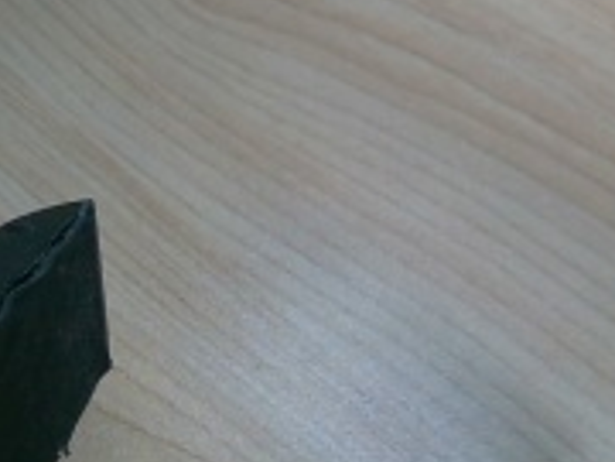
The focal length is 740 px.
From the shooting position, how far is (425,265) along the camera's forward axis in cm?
15.8

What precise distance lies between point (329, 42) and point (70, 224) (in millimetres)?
114

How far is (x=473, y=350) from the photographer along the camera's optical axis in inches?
5.87

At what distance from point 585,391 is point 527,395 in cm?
1.1

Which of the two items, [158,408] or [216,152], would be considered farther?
[216,152]

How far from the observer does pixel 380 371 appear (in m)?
0.148

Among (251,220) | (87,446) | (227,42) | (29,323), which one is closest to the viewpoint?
(29,323)

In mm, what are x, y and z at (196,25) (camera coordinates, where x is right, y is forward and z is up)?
(-29, 191, 53)

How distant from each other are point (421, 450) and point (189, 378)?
1.86 inches

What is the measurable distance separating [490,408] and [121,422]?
0.071 m

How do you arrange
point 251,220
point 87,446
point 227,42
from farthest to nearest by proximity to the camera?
point 227,42, point 251,220, point 87,446

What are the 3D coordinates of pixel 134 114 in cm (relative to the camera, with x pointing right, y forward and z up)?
(-4.1, 17.9, 2.8)

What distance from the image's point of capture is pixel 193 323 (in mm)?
155

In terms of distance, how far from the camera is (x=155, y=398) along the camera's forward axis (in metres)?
0.148

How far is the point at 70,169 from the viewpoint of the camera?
17.3cm

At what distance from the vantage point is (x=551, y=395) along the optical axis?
14.4cm

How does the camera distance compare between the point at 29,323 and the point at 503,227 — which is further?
the point at 503,227

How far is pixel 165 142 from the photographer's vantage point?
0.175 m

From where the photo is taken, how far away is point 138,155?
174 mm

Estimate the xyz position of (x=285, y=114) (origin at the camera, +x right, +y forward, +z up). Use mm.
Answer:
(-5, 177, 28)

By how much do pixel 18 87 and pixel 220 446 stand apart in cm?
10.3

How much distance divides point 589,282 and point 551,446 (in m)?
0.036
